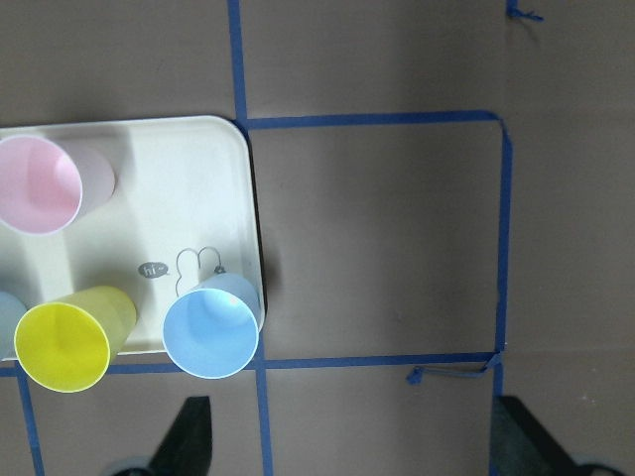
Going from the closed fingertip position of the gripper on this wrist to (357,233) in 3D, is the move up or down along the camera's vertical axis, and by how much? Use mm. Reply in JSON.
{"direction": "up", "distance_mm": 64}

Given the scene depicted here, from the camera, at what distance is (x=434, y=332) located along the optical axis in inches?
17.94

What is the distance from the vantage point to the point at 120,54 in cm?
40.0

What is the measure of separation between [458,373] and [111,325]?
0.330 metres

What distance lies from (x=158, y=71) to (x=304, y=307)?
253mm

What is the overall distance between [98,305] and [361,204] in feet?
0.800

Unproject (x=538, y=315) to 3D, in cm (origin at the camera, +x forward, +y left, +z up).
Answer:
(45.3, -21.5, -7.5)

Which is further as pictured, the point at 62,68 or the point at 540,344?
the point at 540,344

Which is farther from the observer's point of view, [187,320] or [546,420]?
[546,420]

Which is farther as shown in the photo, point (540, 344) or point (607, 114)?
point (540, 344)

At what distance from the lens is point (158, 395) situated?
46.8cm

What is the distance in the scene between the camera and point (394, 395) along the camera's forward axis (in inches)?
18.47

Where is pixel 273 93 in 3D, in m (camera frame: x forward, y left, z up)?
(0.408, 0.041, 0.130)

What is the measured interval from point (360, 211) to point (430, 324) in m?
0.133

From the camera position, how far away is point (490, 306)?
450 millimetres

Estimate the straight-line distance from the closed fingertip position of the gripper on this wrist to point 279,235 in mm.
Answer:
286

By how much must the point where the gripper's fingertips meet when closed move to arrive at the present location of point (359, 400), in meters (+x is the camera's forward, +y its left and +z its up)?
(0.310, -0.028, -0.106)

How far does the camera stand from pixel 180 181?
0.422 meters

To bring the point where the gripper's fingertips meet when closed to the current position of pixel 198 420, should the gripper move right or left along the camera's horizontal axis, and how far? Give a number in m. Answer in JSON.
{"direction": "left", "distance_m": 0.047}

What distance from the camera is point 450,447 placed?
0.482 meters

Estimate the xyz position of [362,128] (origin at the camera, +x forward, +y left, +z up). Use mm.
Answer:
(415, -38, 101)

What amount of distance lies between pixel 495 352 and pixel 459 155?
200mm

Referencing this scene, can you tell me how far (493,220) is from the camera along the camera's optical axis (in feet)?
1.419

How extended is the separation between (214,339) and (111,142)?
201 mm

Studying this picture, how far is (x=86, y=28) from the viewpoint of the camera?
15.60 inches
